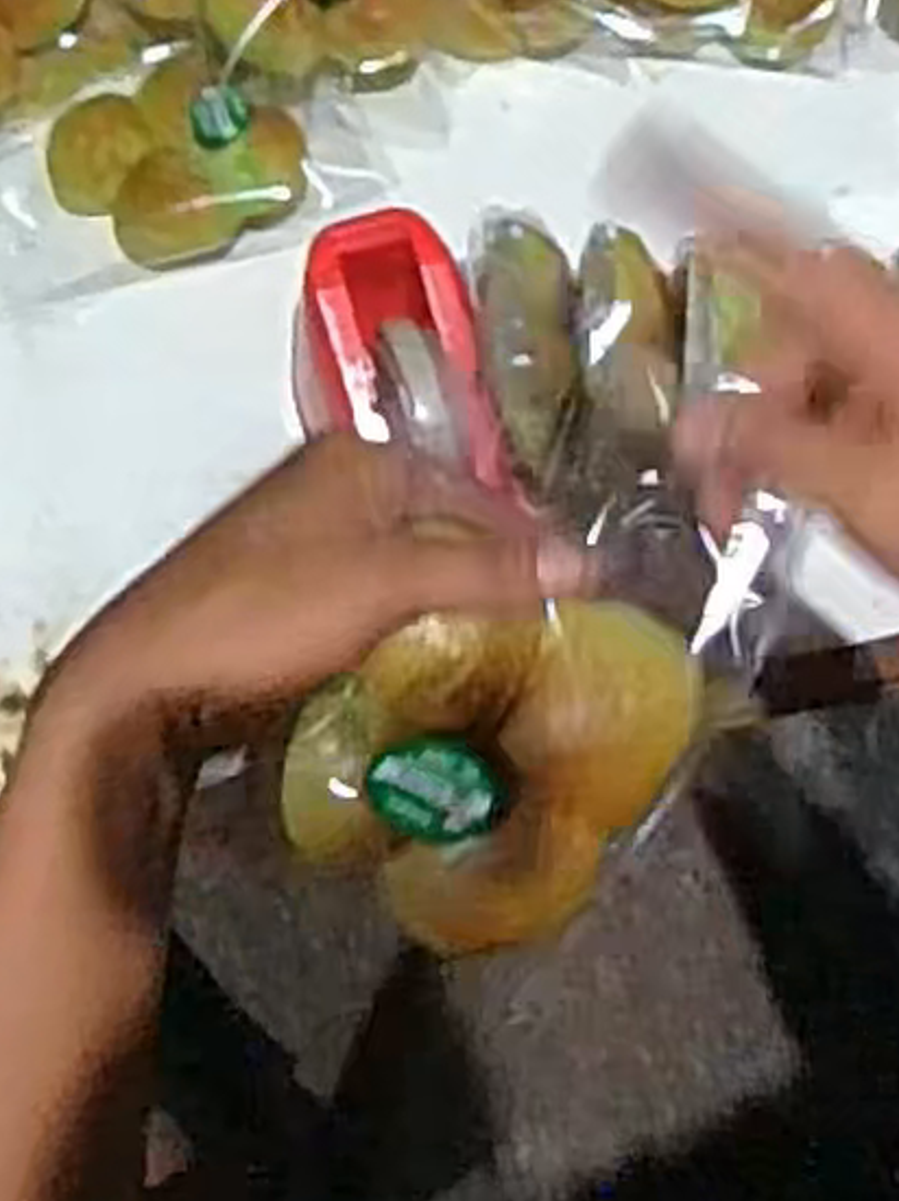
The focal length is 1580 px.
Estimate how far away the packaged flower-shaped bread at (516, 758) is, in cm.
45.5
